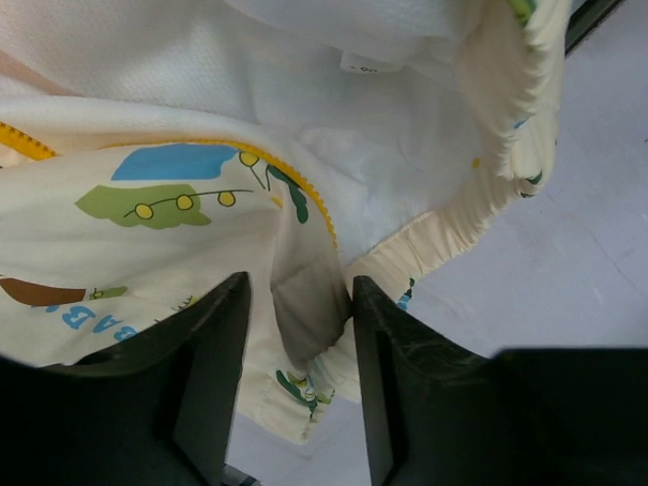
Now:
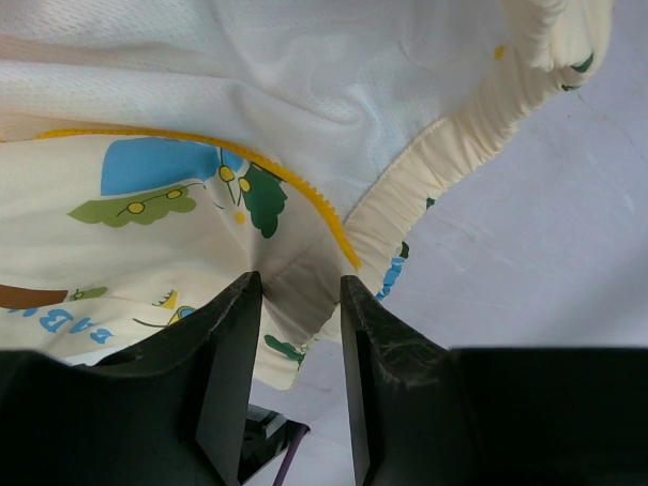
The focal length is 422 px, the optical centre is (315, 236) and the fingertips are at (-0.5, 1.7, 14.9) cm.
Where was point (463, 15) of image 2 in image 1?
[450, 129]
